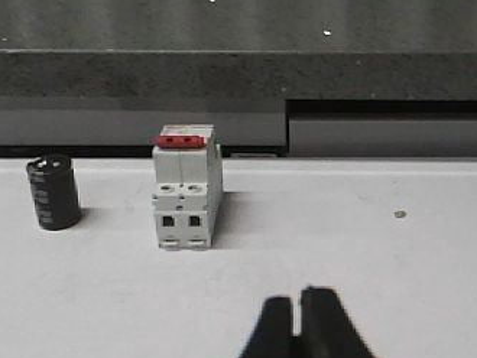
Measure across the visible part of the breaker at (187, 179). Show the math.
Physical span ~ 8.4 cm
Endpoints: (187, 124), (187, 249)
Apparent span = 249 - 124 = 125 px
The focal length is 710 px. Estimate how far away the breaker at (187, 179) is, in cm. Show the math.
Depth = focal length * physical span / apparent span = 710 * 8.4 / 125 = 47.7 cm
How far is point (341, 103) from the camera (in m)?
0.592
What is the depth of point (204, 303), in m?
0.425
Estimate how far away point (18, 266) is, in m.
0.465
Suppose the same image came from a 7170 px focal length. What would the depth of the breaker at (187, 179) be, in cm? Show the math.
Depth = focal length * physical span / apparent span = 7170 * 8.4 / 125 = 481.8 cm
